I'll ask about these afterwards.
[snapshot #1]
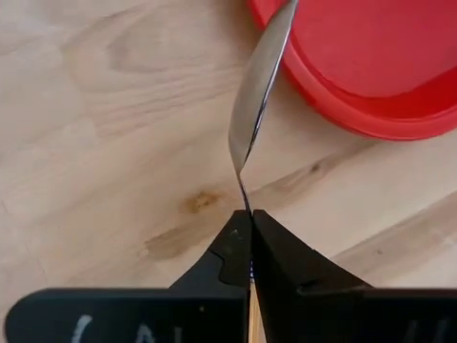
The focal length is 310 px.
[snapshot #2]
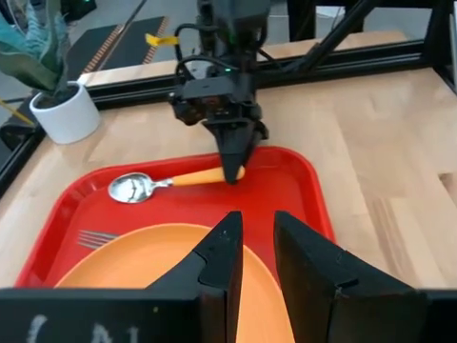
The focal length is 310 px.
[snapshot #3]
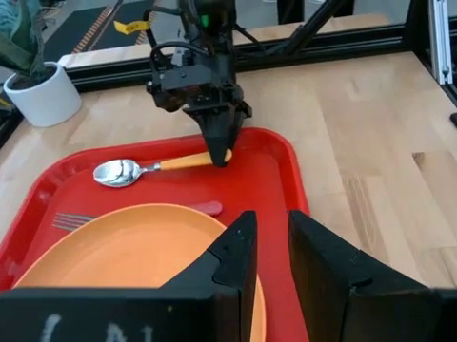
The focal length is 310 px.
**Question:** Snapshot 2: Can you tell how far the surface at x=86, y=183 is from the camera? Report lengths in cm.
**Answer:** 44.6

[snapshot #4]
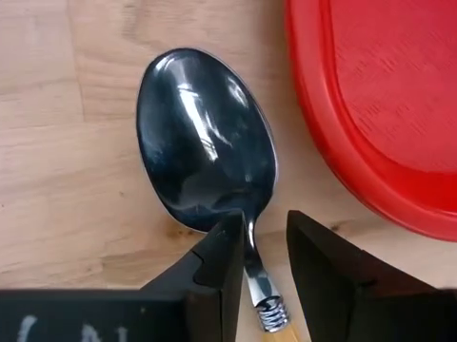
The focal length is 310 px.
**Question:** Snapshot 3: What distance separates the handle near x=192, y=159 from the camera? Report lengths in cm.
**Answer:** 42.0

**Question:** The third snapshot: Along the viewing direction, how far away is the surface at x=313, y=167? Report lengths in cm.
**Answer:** 38.9

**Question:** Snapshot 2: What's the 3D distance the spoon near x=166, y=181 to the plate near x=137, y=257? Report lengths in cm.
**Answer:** 12.5

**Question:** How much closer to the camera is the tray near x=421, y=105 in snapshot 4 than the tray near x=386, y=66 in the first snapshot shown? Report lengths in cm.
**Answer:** 4.8

